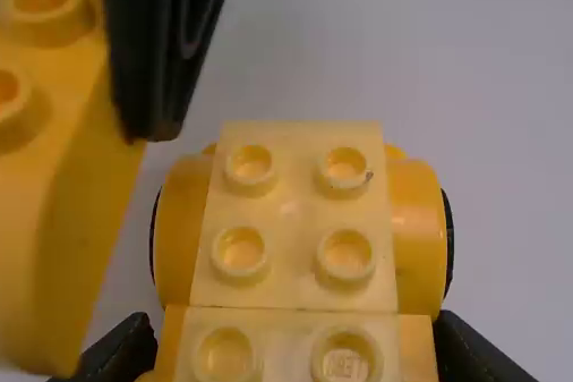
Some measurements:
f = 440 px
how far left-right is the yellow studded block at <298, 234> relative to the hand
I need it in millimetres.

right 2 millimeters

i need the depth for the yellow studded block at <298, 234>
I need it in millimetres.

70 millimeters

